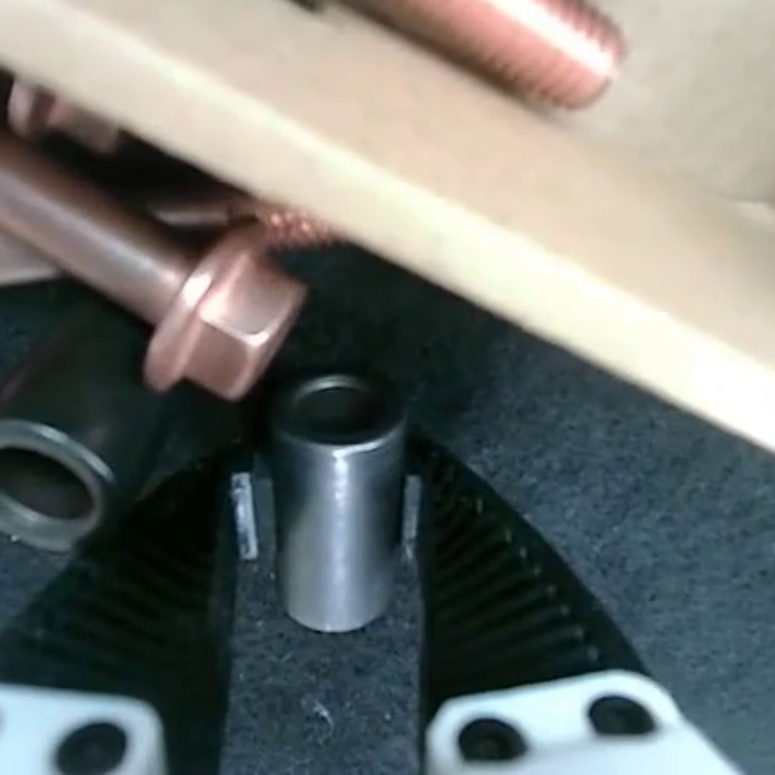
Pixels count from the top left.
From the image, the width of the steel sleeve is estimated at 2.0 cm.
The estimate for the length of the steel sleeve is 4.0 cm.
